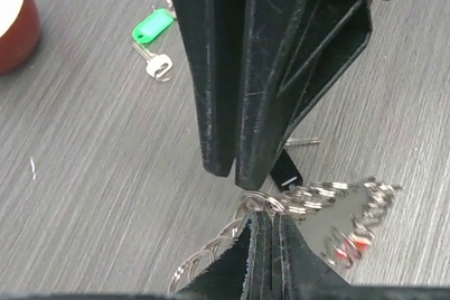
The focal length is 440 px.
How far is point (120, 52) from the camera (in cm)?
43.1
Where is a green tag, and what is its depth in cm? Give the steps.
Position in the image: (146, 33)
Opposite edges: (136, 41), (167, 12)
Size in the image = sqrt((167 - 136)^2 + (41 - 12)^2) = 42 px
True size: about 4.3 cm
Depth = focal length * true size / size in the image = 440 * 4.3 / 42 = 45.0 cm
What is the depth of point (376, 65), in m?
0.398
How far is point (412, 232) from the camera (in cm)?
34.1
